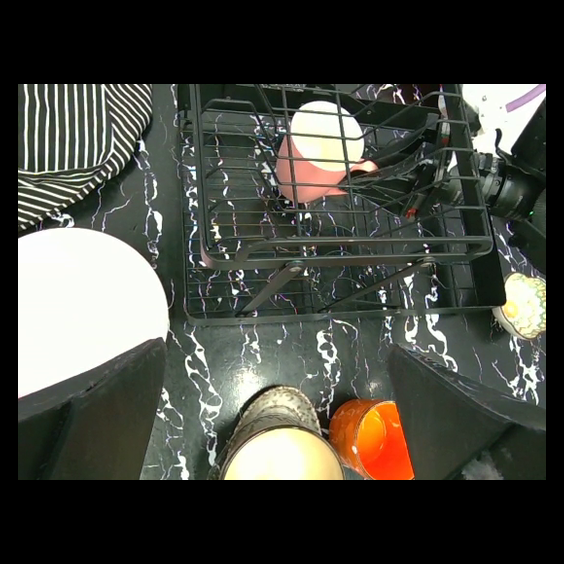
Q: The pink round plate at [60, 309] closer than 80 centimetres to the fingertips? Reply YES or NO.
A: YES
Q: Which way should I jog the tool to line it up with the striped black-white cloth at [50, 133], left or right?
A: Left
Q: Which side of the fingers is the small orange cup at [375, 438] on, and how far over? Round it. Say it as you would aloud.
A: Right by eleven centimetres
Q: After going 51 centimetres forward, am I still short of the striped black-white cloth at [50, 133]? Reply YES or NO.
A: NO
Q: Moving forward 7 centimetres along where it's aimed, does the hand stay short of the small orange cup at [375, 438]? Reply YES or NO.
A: YES
